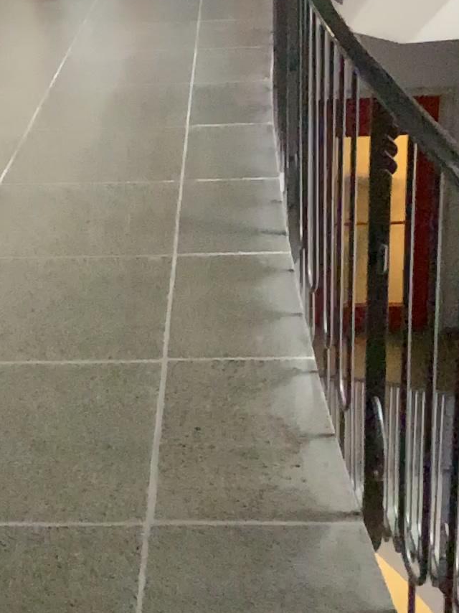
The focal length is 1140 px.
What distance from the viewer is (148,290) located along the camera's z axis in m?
3.34

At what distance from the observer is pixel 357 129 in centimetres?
239

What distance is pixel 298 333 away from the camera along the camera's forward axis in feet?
10.2

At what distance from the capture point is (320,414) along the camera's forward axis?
2.72 metres

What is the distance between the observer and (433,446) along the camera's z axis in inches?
77.9

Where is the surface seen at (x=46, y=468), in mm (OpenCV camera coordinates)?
(-407, 358, 2544)

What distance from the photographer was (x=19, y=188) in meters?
4.09

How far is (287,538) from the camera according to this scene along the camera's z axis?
2.32 meters

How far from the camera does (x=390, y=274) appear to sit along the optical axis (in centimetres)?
194

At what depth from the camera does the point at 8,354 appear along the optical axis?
3001mm
